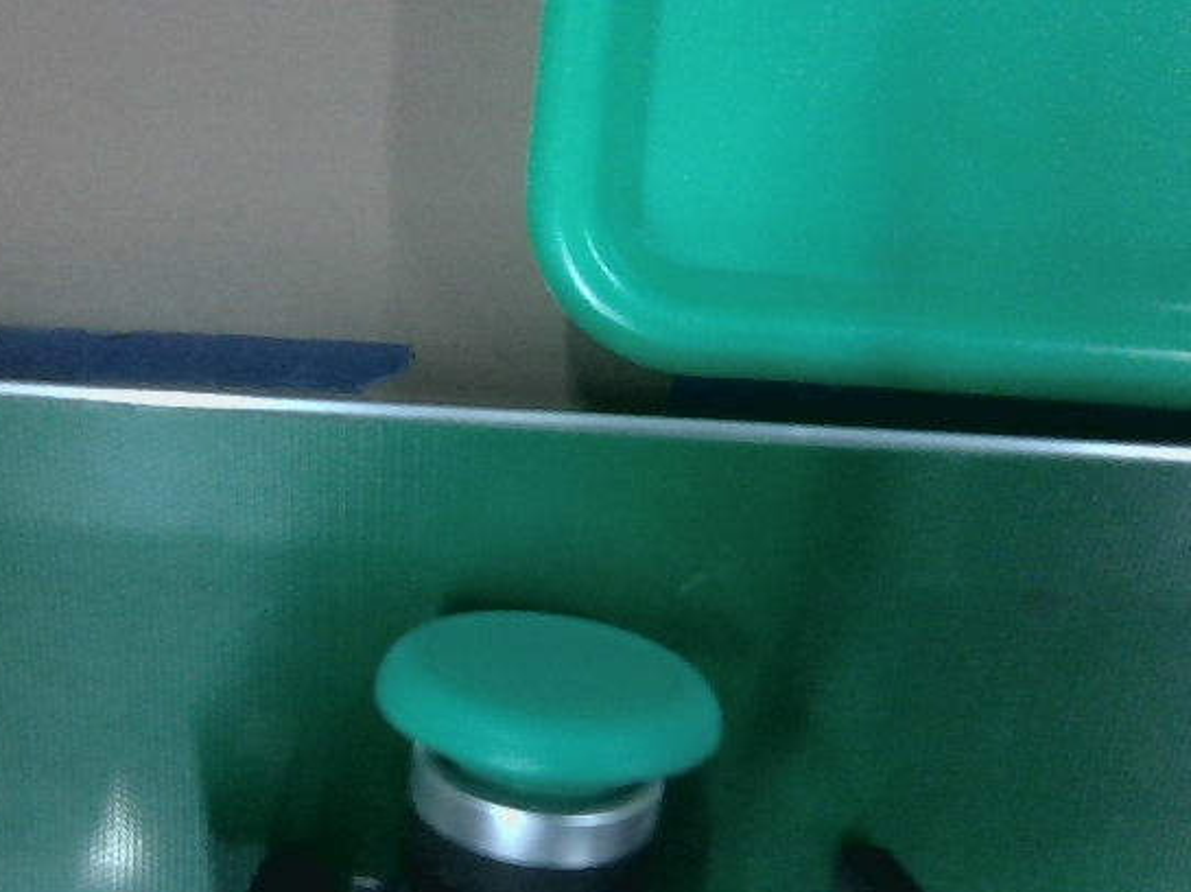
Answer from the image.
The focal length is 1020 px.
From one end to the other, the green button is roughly 4.1 cm.
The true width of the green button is 2.4 cm.
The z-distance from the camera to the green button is 11.8 cm.
